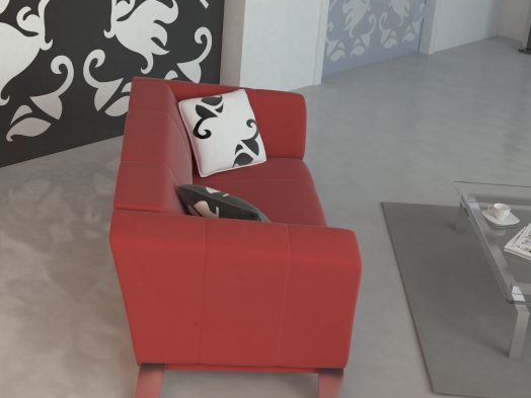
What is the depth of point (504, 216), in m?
4.32
